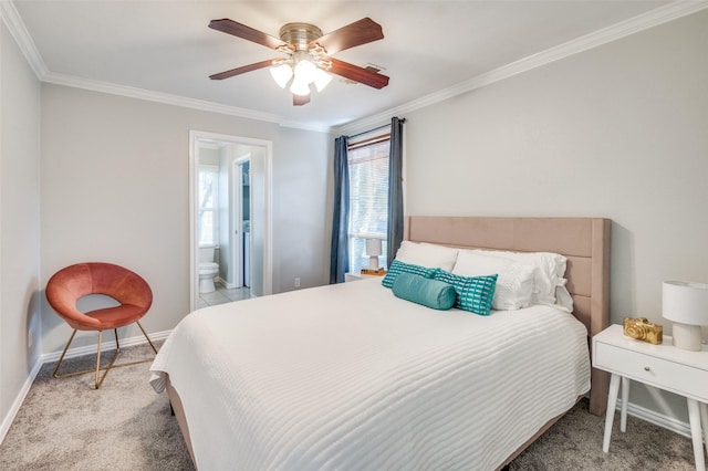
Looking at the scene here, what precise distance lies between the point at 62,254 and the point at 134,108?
1509 mm

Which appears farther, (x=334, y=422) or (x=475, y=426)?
(x=475, y=426)

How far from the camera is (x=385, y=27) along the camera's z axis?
2113 mm

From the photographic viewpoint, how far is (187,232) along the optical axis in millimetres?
3551

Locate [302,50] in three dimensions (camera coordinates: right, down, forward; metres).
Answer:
(-0.32, -1.14, 2.02)

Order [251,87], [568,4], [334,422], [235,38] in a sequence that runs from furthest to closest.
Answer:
[251,87], [235,38], [568,4], [334,422]

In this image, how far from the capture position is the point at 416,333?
170cm

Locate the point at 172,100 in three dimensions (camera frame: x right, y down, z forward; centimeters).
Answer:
(-187, -139, 338)

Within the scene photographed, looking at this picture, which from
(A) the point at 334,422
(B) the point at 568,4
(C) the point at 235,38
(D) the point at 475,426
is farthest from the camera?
(C) the point at 235,38

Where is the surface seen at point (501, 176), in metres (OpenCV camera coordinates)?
(1.26, -0.50, 2.81)

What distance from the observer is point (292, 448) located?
0.96 m

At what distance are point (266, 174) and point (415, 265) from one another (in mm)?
2394

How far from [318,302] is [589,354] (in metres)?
1.80

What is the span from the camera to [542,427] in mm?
1748

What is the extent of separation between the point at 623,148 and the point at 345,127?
3.17m

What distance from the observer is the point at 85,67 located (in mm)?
2721

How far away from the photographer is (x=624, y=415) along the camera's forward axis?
6.59ft

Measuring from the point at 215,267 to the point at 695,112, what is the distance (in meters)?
5.70

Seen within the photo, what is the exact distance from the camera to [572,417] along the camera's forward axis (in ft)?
7.00

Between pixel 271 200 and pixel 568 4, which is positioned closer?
pixel 568 4

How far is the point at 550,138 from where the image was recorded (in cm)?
250

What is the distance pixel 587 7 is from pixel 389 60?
1260mm

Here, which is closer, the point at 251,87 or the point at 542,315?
the point at 542,315
